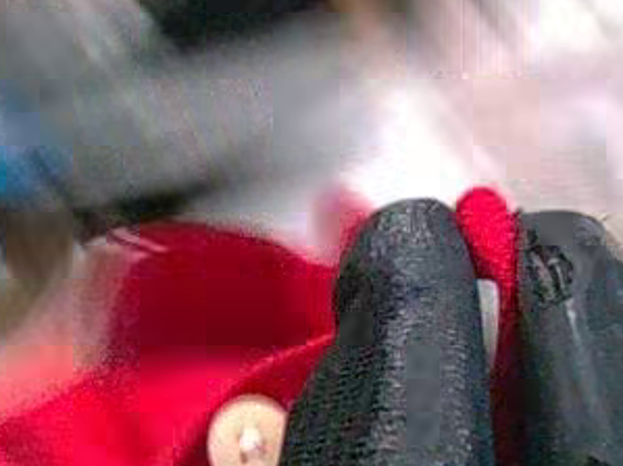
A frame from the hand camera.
(1) Find the real distance, not the image one, between the spot at pixel (374,329) and the spot at pixel (517,415). In mm, please.
Solution: 14
(2) Looking at this photo, what's the depth of the spot at pixel (374,329)? In mm, please.
Solution: 69
(3) How far back from the lens is the spot at pixel (469,400)? In mm, please.
Solution: 63
(4) What depth would a depth sensor at the camera report for the spot at pixel (367,319)? In mm, please.
Solution: 71
(5) what depth is the spot at pixel (517,415) at
In mm, please.
Solution: 70
(6) Can you tell if the spot at pixel (592,313) is more than 29 mm away from the camera?
Solution: Yes
(7) Quick one: depth of the spot at pixel (428,311)? In mm, please.
Solution: 69
